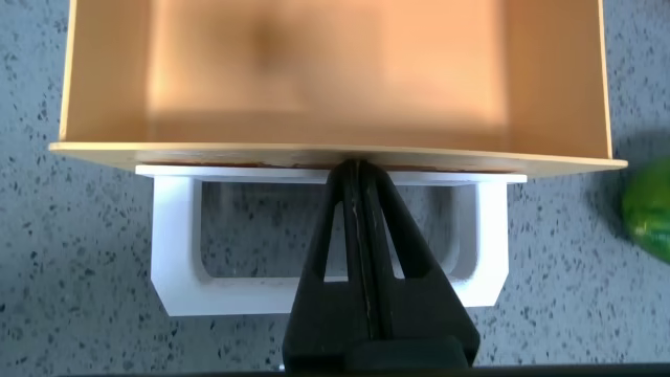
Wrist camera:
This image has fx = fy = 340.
### Compute the depth of point (x=39, y=214) in camera coordinates. (Unit: centimeters)
15.8cm

### Please determine whether point (x=525, y=61) is closer to the camera than point (x=580, y=207).
Yes

### For this image, is the white loop handle at (x=173, y=246) less than 22cm away from the camera?
Yes

### the depth at point (x=501, y=295)? (Unit: centimeters)
18.6cm

### Length of the straight line joining the white loop handle at (x=173, y=246) and point (x=258, y=61)? (Unit: centimeters)
8.7cm

